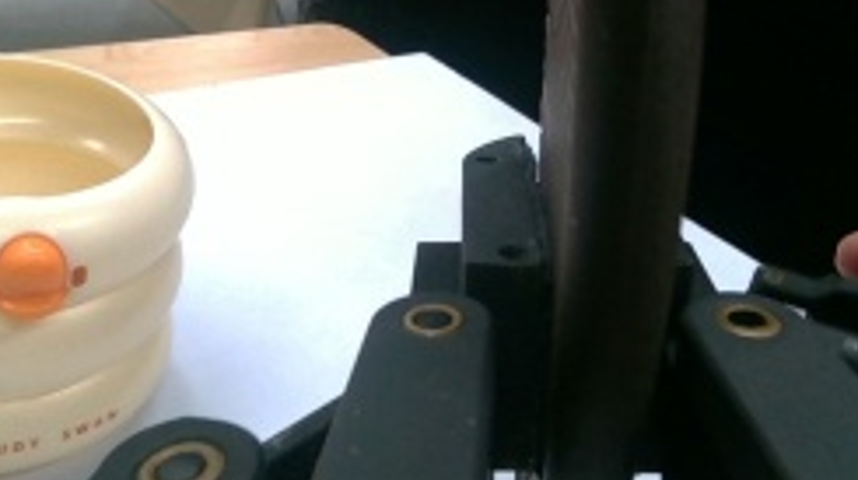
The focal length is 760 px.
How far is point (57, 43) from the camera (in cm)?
181.5
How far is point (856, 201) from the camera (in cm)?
108.1
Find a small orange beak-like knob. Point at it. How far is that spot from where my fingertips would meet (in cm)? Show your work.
Where the fingertips would meet: pixel (533, 205), depth ~ 11.2 cm
Small orange beak-like knob: pixel (29, 268), depth ~ 18.4 cm
Forward = object depth - fingertip depth = 18.4 - 11.2 = 7.2 cm
Right of the fingertips ~ -11.6 cm
Down from the fingertips ~ 1.6 cm
Straight-line distance = sqrt(forward**2 + right**2 + down**2) = sqrt(7.2**2 + (-11.6)**2 + 1.6**2) = 13.7 cm
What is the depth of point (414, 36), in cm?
151.0
